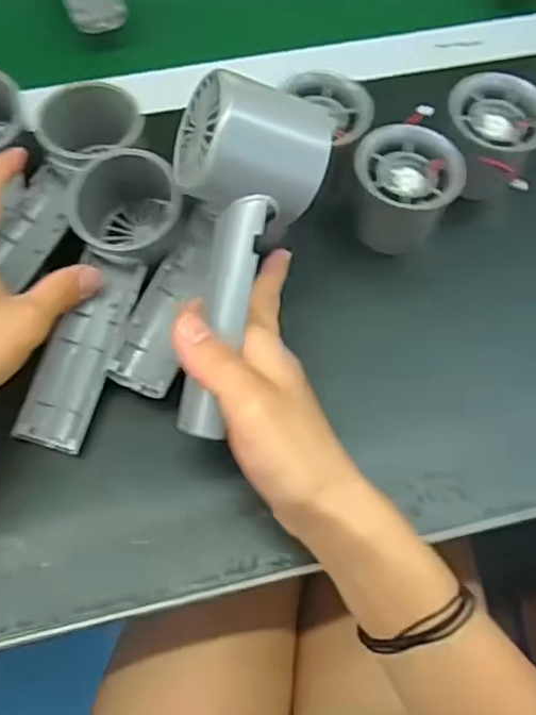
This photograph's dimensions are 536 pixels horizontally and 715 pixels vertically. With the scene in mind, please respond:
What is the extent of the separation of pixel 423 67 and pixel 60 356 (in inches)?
12.26

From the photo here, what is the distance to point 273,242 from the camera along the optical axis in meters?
0.375

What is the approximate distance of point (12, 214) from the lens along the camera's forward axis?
1.160 ft

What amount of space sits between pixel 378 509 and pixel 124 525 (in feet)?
0.429

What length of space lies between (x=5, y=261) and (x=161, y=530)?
6.44 inches

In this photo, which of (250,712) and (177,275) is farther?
(250,712)

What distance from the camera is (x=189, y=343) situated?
0.262 metres

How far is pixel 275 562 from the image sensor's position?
0.315m

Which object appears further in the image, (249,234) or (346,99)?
(346,99)

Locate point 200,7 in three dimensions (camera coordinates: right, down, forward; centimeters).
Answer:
(-8.1, -41.8, 76.8)

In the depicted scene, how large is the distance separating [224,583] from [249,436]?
0.099 meters

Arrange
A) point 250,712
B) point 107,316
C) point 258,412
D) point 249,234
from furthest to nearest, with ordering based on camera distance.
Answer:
point 250,712
point 107,316
point 249,234
point 258,412

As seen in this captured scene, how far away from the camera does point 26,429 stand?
0.329 metres

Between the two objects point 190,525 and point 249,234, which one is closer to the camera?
point 249,234

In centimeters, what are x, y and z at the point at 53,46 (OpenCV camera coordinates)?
(-21.1, -30.7, 63.4)

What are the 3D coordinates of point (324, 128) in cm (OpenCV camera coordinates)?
(2.4, -9.9, 27.7)

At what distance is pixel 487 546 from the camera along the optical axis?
696mm

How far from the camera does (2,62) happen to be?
2.035 ft

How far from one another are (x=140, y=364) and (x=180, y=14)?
59.9 centimetres

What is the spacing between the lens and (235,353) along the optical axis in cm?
27.2

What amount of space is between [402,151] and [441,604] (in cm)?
23.9

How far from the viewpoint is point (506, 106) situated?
0.383 metres

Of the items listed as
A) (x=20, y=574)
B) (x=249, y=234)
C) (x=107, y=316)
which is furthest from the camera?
(x=107, y=316)
